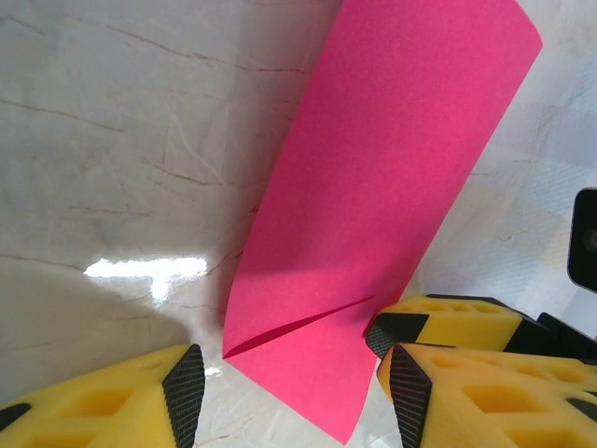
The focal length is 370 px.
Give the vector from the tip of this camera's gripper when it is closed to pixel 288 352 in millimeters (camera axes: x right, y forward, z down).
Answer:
(-2, 29, 7)

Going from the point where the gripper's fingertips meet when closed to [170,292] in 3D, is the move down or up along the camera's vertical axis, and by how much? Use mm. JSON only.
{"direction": "up", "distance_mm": 20}

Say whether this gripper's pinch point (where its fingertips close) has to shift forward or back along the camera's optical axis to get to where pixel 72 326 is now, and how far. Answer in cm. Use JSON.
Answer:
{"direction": "back", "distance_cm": 2.1}

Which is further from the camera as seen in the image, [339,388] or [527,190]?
[527,190]

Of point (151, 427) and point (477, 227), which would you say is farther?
point (477, 227)

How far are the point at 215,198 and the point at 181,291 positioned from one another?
0.93 inches

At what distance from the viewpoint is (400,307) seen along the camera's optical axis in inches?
6.03

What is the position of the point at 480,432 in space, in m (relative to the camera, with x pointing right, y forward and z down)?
(0.029, 0.055, 0.032)

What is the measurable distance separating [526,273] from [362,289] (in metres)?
0.232

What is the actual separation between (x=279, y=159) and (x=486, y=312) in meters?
0.128

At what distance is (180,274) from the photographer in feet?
0.272

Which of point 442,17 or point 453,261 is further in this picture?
point 453,261

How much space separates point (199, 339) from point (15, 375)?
39mm

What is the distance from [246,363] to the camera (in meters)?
0.110

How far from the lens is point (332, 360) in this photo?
14.3cm

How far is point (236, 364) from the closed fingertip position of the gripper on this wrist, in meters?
0.023

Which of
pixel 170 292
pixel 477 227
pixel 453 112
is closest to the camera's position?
pixel 170 292

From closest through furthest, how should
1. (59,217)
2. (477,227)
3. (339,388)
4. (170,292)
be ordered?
(59,217) < (170,292) < (339,388) < (477,227)

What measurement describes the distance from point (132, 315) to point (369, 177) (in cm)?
7.2

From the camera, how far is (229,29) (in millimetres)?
67

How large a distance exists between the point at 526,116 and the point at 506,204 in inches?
2.00

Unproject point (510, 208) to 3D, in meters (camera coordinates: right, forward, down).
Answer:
(0.123, 0.206, -0.009)

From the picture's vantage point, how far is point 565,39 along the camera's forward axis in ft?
0.522

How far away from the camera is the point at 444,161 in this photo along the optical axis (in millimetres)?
130

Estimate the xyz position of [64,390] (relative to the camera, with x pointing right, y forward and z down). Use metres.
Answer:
(-0.043, 0.068, 0.031)

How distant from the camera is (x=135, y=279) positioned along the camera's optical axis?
7.6 cm

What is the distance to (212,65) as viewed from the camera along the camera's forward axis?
2.66 inches
